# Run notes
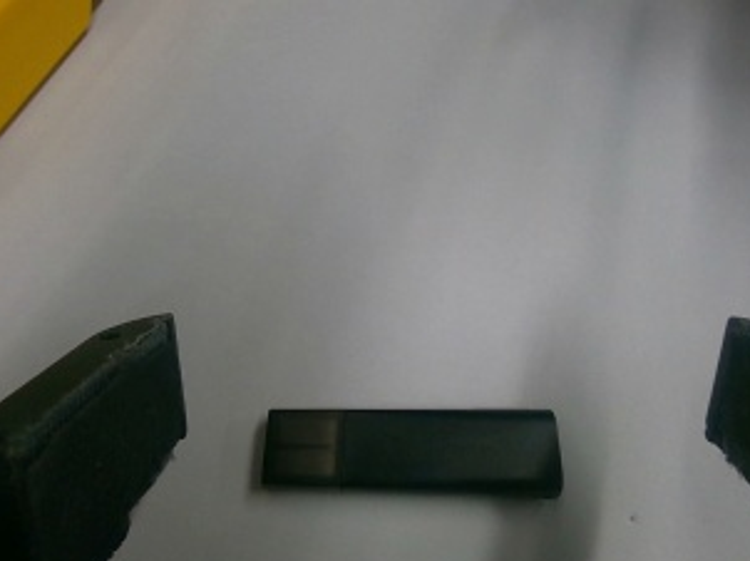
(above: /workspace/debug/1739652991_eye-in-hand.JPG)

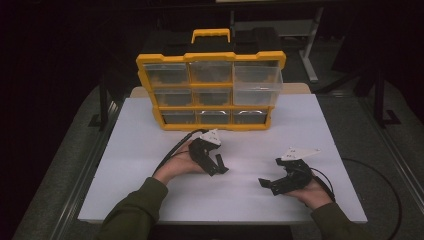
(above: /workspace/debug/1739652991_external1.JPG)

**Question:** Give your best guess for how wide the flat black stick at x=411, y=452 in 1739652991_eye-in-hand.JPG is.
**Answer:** It's about 1.6 centimeters across.

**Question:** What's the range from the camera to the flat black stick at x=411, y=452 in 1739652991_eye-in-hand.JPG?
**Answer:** Depth: 11.0 centimeters.

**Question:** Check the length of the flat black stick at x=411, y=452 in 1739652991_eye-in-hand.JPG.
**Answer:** 6.0 centimeters, roughly.

